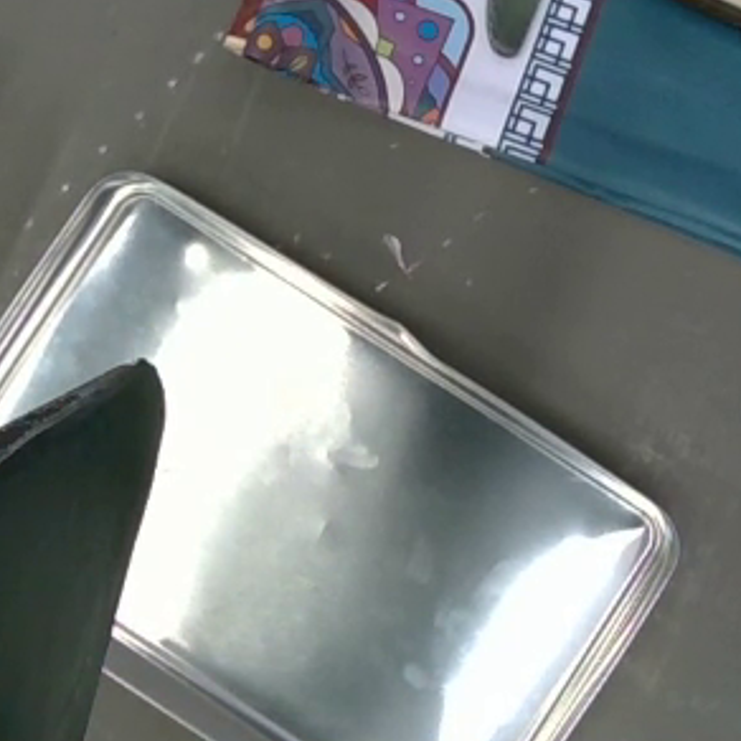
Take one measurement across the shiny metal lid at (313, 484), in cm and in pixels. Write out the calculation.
Actual span ≈ 12.6 cm
Opposite edges: (165, 710), (409, 339)
Span in the image = √((409 − 165)² + (710 − 339)²) = 444 px
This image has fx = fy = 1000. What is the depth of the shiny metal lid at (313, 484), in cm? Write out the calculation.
Depth = focal length × actual span / span in the image = 1000 × 12.6 / 444 = 28.4 cm
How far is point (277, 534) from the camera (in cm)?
28.4
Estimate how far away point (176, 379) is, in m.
0.29
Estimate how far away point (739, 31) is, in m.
0.29
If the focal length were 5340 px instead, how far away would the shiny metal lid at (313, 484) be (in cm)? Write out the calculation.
Depth = focal length × actual span / span in the image = 5340 × 12.6 / 444 = 151.5 cm
